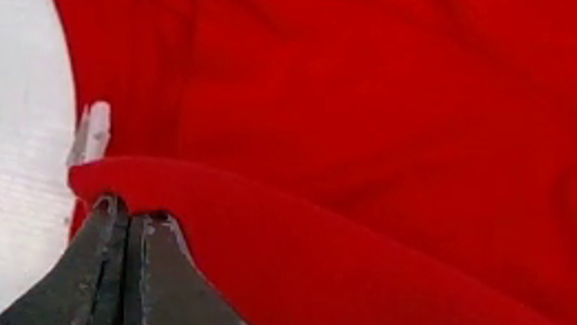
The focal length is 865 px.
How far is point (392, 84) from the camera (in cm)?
34.2
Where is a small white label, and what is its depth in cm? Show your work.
Position in the image: (91, 133)
Opposite edges: (84, 164), (101, 102)
Apparent size = sqrt((101 - 84)^2 + (164 - 102)^2) = 64 px
Actual size: about 2.3 cm
Distance from the camera = focal length * actual size / apparent size = 865 * 2.3 / 64 = 31.1 cm
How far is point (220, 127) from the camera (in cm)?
34.2
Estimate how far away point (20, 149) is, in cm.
35.2
